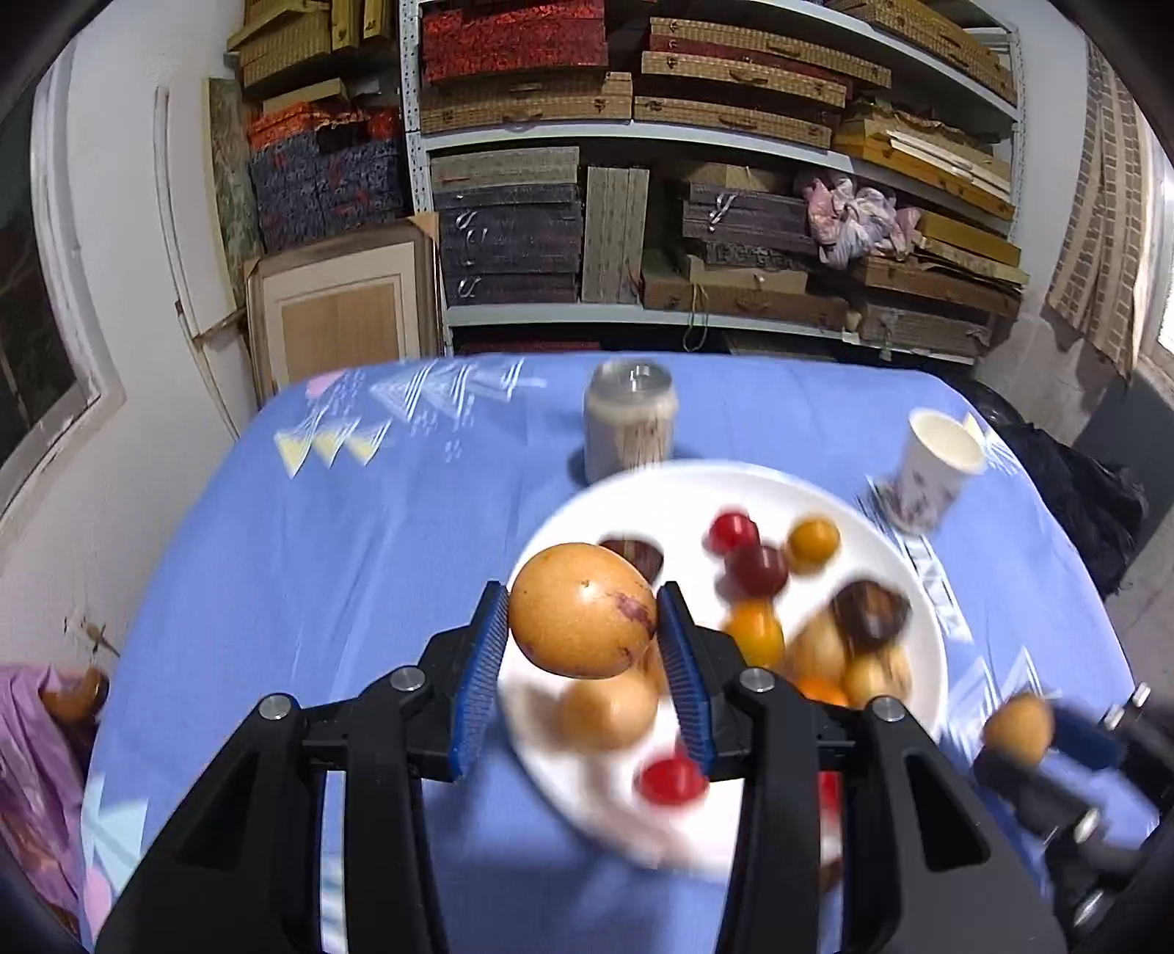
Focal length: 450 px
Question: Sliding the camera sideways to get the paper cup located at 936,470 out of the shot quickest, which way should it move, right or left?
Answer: Left.

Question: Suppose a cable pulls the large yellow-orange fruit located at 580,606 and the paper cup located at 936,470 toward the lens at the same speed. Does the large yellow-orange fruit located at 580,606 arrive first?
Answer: Yes.

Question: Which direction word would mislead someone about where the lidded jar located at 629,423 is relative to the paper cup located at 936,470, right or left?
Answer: Right.

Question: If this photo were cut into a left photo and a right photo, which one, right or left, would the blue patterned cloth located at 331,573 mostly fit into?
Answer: Left.

